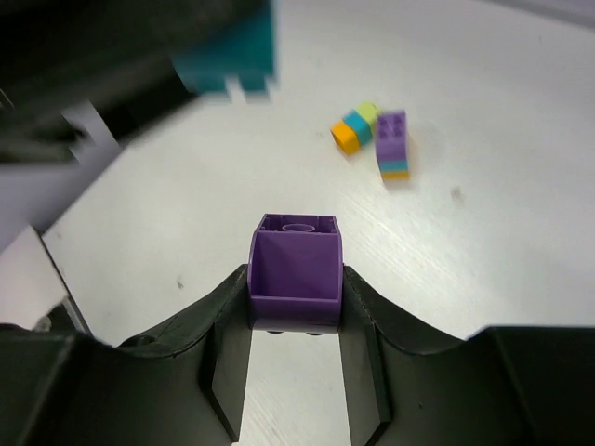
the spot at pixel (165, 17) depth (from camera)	9.9cm
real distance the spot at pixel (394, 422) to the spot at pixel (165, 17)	11.1cm
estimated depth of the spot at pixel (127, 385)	4.7cm
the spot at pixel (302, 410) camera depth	36.8cm
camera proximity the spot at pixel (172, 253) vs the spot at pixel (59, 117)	The spot at pixel (59, 117)
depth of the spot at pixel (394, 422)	6.3cm
